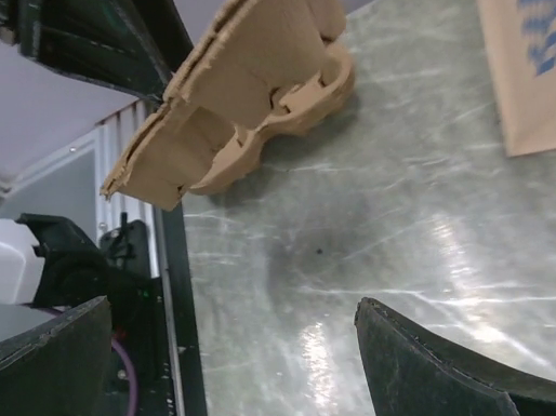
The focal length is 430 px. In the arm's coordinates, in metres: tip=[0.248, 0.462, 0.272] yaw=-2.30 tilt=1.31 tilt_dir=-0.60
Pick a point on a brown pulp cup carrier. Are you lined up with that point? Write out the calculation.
Brown pulp cup carrier: at (267, 72)
Going straight down, the gripper lands at: (375, 381)
Offset right in the picture: about 0.009 m (measured parallel to the ground, though from here the point appears left of the landing spot)
Offset up in the picture: about 0.116 m
Picture right, in the arm's axes = (cos(yaw), sin(yaw)) = (cos(-2.30), sin(-2.30)) = (-0.666, -0.746)
Picture up, in the arm's axes = (-sin(yaw), cos(yaw)) = (0.746, -0.666)
Move = offset right * picture right + offset up * picture up = 0.009 * (-0.666, -0.746) + 0.116 * (0.746, -0.666) = (0.081, -0.084) m
Goal = tip + move = (0.248, 0.462) + (0.081, -0.084) = (0.329, 0.378) m
Distance to move = sqrt(0.081^2 + (-0.084)^2) = 0.117 m
Lined up (within 0.02 m)? 0.117 >= 0.02, so no
